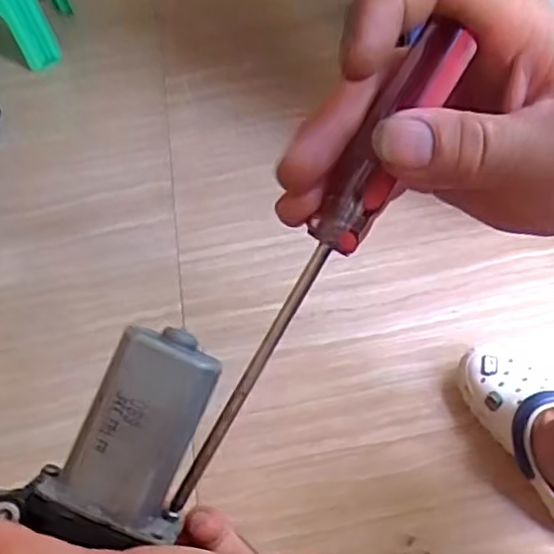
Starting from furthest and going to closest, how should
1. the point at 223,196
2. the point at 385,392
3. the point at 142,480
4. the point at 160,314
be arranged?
the point at 223,196
the point at 160,314
the point at 385,392
the point at 142,480

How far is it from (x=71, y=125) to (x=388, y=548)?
3.081ft

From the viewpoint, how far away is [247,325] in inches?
36.71

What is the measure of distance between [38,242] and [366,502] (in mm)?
691

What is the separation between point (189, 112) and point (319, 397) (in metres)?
0.614

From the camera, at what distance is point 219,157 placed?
1.137 metres

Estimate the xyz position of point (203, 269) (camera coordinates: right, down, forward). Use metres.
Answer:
(-0.115, -0.010, 1.036)

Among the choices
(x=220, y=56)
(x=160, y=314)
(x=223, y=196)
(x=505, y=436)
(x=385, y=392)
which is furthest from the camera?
(x=220, y=56)

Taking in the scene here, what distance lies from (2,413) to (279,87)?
742mm

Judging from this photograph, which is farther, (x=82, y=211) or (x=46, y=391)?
(x=82, y=211)

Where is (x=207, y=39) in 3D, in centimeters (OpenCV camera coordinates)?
(-12.5, -43.4, 124.3)

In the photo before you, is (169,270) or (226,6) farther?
(226,6)

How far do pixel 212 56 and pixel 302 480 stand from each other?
821mm

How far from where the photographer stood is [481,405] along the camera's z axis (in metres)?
0.764

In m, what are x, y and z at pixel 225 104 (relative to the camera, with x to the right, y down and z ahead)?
(-0.090, -0.307, 1.195)

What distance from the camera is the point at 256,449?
2.706 feet

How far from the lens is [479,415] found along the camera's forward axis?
77.5cm

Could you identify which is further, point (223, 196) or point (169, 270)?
point (223, 196)

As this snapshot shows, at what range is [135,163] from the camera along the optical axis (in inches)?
46.19

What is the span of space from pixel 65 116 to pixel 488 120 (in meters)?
1.154

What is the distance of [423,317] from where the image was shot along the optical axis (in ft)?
2.943

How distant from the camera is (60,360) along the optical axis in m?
0.914

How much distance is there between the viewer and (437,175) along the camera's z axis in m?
0.218
